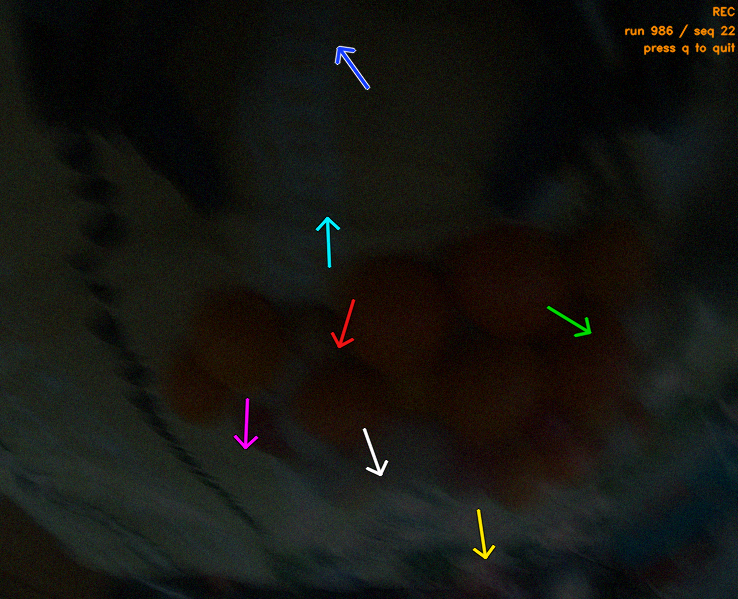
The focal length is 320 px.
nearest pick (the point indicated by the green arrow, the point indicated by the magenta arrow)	point indicated by the green arrow
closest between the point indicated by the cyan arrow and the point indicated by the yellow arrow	point indicated by the cyan arrow
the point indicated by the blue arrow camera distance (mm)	61
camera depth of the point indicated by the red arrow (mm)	123
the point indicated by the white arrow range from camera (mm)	131
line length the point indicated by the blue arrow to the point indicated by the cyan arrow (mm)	48
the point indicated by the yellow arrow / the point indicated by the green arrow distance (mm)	917
